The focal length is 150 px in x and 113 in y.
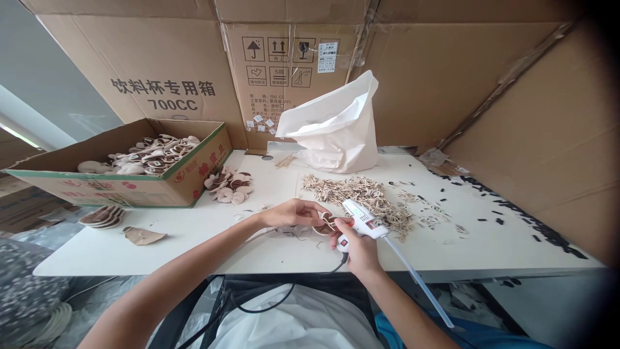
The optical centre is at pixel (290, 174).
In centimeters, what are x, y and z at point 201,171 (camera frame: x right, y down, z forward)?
(-26.4, -1.3, 45.6)

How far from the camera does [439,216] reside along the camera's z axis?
1.482 ft

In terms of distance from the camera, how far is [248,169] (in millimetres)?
598

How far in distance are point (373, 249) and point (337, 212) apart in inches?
6.32

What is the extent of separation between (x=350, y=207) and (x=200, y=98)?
671 mm

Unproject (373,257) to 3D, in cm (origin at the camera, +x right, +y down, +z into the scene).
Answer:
(15.5, 20.5, 28.8)

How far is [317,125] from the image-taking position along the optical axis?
0.439m

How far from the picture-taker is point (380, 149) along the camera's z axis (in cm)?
77.8

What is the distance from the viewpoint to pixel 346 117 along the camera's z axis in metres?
0.379

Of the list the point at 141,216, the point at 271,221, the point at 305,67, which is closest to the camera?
the point at 271,221

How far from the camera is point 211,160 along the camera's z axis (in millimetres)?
510

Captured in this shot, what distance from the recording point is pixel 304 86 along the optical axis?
0.502 m

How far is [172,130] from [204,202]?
0.442m

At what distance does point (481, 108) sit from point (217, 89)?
917 millimetres

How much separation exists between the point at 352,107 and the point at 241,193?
431mm

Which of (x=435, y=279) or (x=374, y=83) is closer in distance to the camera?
(x=374, y=83)

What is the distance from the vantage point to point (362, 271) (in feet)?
0.921

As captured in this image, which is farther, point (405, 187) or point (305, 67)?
point (405, 187)

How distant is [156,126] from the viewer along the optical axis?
0.602 meters

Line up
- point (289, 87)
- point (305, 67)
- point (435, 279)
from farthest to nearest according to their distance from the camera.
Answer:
point (435, 279), point (289, 87), point (305, 67)

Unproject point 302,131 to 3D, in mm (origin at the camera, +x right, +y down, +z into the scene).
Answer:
(36, -179, 484)

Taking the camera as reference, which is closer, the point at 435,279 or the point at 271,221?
the point at 271,221

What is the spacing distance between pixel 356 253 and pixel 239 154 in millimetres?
615
